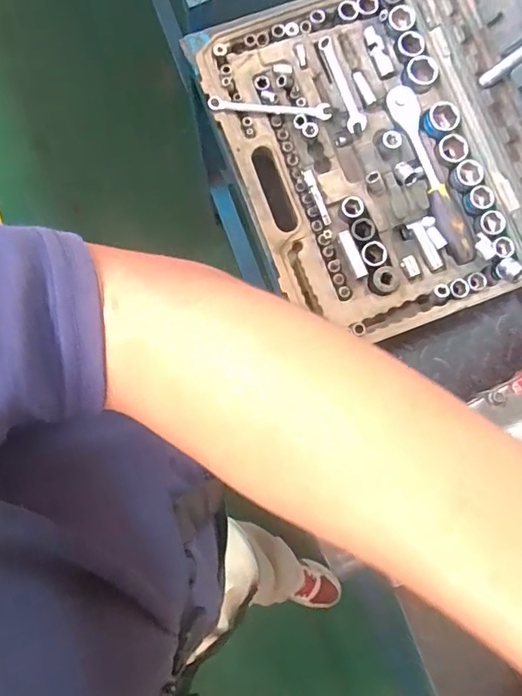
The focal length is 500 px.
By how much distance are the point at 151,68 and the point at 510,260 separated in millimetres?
1053

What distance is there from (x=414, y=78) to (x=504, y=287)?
0.32 meters

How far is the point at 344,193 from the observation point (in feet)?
2.15

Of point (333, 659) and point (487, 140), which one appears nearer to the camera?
point (487, 140)

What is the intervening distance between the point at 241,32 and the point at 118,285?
0.63m

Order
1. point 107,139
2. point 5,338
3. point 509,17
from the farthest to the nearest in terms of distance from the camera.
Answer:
point 107,139 > point 509,17 > point 5,338

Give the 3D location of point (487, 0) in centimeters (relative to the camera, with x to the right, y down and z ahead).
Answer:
(30.4, -46.8, 65.8)

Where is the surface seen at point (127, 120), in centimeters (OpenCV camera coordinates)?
(-37.4, -64.1, 135.9)

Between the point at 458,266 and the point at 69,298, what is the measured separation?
23.38 inches

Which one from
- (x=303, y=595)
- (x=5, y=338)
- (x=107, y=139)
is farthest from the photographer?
(x=107, y=139)

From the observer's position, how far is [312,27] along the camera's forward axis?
2.204 feet

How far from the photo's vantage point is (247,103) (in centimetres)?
65.8

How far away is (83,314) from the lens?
17.9 cm

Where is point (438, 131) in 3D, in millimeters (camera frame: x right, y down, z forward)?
(243, -299, 678)

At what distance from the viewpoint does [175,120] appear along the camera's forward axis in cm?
134.8

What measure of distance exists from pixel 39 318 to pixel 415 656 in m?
1.32

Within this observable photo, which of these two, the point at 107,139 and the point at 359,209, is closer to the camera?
the point at 359,209

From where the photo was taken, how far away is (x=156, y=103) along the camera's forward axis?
1.32 m

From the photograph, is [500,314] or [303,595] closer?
[500,314]

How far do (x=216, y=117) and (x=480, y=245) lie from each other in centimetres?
38.8

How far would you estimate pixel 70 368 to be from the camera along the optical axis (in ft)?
0.58

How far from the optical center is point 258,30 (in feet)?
2.19

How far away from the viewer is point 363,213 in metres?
0.65
